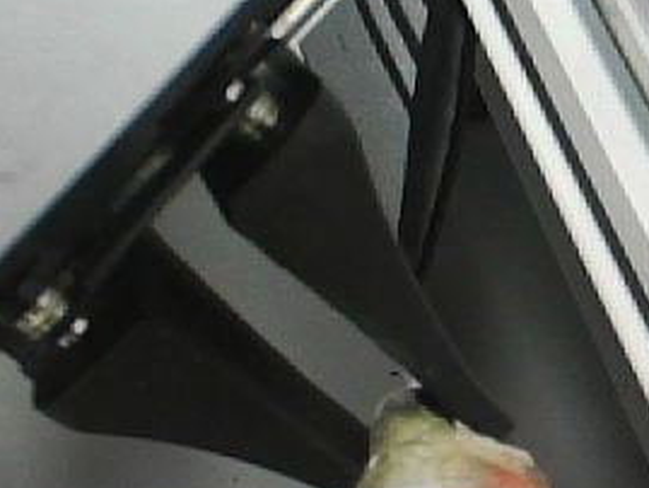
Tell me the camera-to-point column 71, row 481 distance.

1128 mm

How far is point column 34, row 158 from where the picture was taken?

91 mm

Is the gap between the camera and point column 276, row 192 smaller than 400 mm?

yes

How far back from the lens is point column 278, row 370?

183 mm

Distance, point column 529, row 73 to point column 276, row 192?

295 mm

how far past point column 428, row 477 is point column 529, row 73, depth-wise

296 mm

